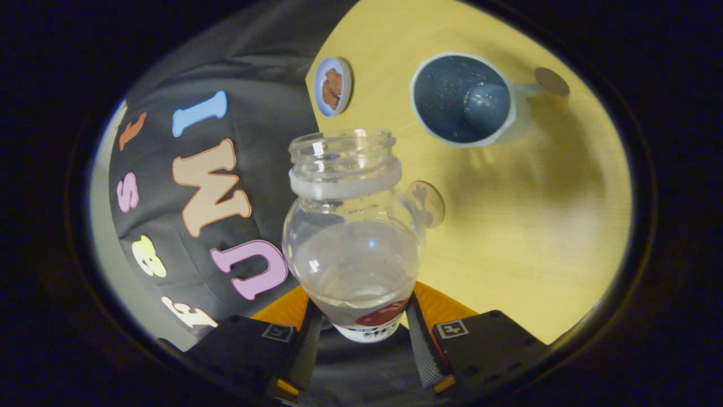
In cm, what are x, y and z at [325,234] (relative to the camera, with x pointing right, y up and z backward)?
(-1.6, -1.1, -7.1)

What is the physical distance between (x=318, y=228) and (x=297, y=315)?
0.07 m

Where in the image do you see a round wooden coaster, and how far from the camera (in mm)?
[430,203], 288 mm

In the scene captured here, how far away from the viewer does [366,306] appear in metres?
0.08

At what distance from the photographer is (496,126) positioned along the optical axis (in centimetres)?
13.2

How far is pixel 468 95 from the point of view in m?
0.14

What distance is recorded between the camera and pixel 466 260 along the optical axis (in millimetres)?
272

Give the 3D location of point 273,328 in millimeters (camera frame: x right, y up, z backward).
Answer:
(-46, -66, -64)

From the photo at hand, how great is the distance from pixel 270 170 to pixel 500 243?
0.72 m

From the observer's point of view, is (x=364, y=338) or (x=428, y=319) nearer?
(x=428, y=319)

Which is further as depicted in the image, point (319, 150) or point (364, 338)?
point (364, 338)

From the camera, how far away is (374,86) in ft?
0.84

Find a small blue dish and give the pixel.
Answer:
(333, 86)

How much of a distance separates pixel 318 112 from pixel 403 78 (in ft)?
1.20

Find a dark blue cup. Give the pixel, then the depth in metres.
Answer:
(466,98), 0.140 metres

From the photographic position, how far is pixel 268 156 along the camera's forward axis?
1.982 feet

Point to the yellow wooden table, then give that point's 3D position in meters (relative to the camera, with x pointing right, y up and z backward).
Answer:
(508, 237), at (0.186, -0.041, -0.190)

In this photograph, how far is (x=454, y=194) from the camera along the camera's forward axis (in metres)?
0.24

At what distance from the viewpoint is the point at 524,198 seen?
153mm

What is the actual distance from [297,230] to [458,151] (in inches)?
8.56

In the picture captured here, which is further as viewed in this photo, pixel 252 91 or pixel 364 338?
pixel 252 91
